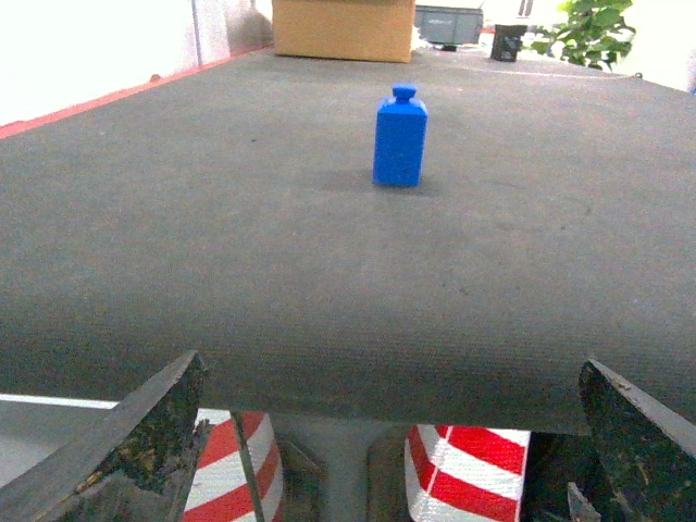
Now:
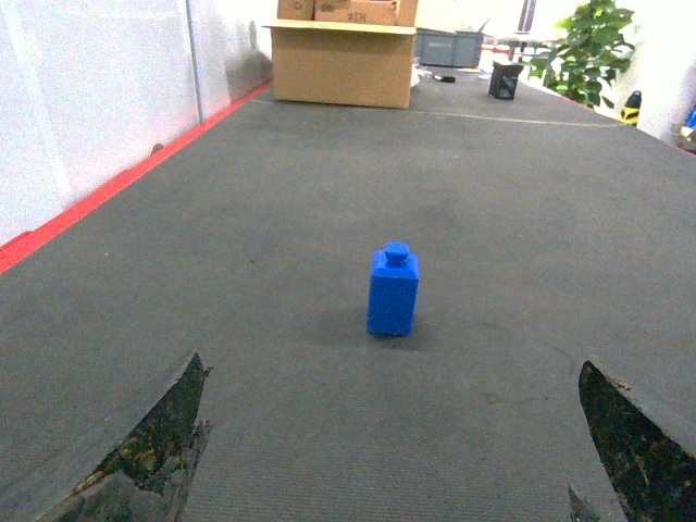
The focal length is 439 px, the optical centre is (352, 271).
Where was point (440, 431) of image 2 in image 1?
[453, 244]
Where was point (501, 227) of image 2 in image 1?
[508, 129]
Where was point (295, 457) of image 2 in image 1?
[299, 257]
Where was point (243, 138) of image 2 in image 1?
[242, 74]
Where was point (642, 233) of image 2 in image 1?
[652, 137]
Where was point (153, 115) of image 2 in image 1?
[151, 42]
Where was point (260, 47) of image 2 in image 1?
[260, 10]
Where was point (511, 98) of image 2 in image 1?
[513, 60]
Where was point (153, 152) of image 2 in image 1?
[151, 80]
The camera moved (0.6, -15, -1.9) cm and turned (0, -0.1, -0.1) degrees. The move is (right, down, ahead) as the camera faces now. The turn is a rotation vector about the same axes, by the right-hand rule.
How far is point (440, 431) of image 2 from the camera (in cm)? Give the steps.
In image 1: (453, 244)
Lens distortion: small
Corrected for the turn = (453, 244) rotated by (0, 0.1, 0.1) degrees = (454, 244)
Disparity in y = 244 - 431 = -187 px
Pixels from centre = 244 - 271 = -27 px
Depth = (focal length * move down - pixels from centre * move ahead) / disparity = (439 * (-15) - (-27) * (-1.9)) / (-187) = (-6585 - 51.3) / (-187) = -6636.3 / (-187) = 35.5 cm
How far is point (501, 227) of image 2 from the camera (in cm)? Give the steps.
In image 1: (508, 129)
Lens distortion: small
Corrected for the turn = (508, 129) rotated by (0, 0.1, 0.1) degrees = (509, 129)
Disparity in y = 129 - 227 = -98 px
Pixels from centre = 129 - 271 = -142 px
Depth = (focal length * move down - pixels from centre * move ahead) / disparity = (439 * (-15) - (-142) * (-1.9)) / (-98) = (-6585 - 269.8) / (-98) = -6854.8 / (-98) = 69.9 cm
